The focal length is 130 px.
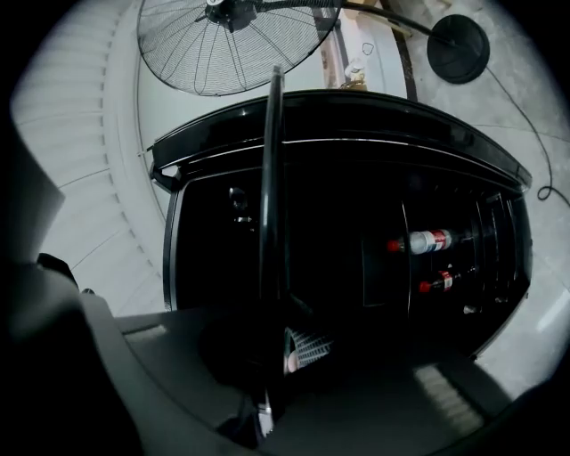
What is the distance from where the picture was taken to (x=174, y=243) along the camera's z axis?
0.148 m

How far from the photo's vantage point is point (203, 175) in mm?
162

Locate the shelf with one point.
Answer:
[272, 223]

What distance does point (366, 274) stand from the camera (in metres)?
0.384

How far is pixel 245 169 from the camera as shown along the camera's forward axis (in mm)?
153

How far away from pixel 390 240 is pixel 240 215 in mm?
432

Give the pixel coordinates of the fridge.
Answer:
[356, 223]

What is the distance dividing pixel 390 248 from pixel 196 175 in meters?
0.512

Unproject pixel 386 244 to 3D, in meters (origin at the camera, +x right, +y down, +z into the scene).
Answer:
(0.316, 0.063, 0.368)

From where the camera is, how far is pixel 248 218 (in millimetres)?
203

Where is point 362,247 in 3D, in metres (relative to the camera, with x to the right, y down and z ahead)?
(0.246, 0.073, 0.402)

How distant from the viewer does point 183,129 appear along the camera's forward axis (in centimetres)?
11.2

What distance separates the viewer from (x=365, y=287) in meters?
0.376

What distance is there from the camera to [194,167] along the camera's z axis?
0.164 meters

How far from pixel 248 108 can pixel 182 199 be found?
0.147 m
